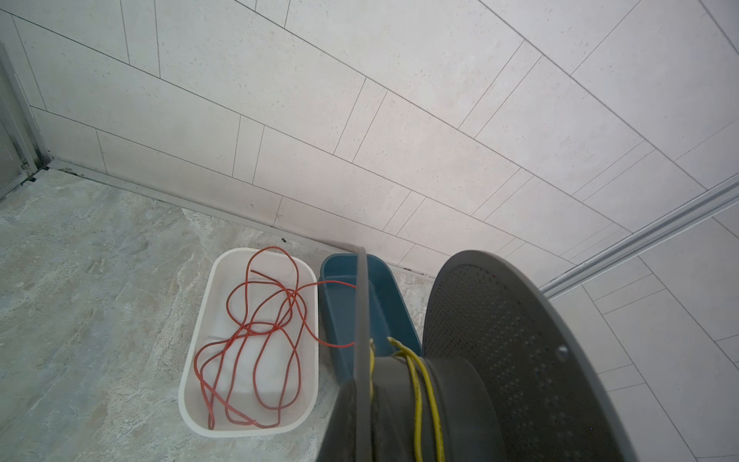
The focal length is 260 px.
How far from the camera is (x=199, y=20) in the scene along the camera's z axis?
0.330 meters

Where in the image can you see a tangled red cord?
(256, 332)

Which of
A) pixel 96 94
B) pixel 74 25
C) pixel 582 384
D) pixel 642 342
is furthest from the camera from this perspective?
pixel 642 342

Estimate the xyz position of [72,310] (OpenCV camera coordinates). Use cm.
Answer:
(-36.9, 7.7, 33.4)

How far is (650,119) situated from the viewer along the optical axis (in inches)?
16.91

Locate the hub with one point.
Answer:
(420, 384)

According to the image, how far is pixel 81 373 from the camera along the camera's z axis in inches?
12.05

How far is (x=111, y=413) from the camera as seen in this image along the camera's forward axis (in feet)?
0.977

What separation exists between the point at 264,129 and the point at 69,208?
1.054 ft

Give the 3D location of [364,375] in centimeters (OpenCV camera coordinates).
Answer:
(0.2, 3.8, 8.0)

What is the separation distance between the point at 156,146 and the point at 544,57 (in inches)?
24.64

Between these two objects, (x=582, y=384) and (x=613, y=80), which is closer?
(x=582, y=384)

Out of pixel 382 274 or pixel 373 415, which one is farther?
pixel 382 274

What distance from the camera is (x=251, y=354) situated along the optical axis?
15.55 inches

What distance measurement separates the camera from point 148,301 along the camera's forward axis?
378 mm

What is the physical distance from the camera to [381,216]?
1.895 feet

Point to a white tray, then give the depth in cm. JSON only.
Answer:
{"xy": [200, 320], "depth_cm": 33.5}

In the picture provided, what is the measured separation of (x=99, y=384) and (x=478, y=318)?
427mm

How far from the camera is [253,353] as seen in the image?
39.8cm

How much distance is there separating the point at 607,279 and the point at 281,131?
85.3 cm
